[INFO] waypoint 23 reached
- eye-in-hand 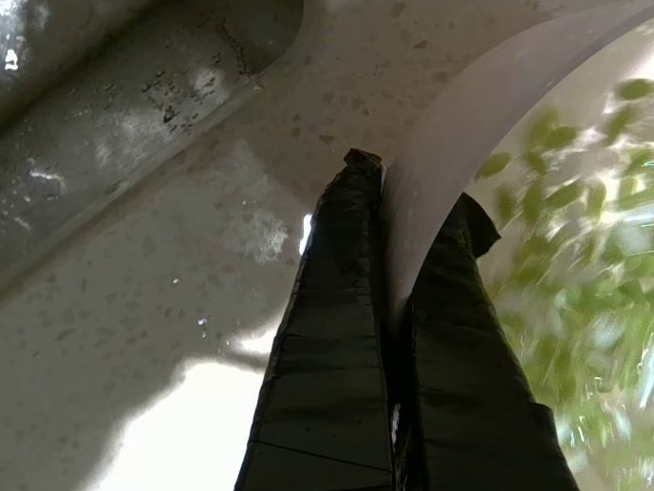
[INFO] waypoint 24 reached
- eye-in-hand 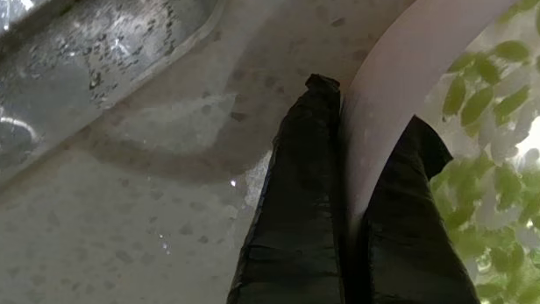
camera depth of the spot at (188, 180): 6.0 inches
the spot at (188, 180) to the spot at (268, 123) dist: 1.0 inches
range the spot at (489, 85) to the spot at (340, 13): 1.6 inches
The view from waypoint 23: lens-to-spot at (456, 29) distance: 6.4 inches
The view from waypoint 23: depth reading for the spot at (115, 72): 12.6 inches
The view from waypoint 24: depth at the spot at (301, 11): 5.5 inches
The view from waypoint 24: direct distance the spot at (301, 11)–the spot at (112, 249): 3.2 inches
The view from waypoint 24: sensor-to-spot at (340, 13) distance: 5.7 inches
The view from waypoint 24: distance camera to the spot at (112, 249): 6.1 inches
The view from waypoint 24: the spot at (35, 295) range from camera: 6.1 inches
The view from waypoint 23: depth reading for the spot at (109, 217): 6.2 inches
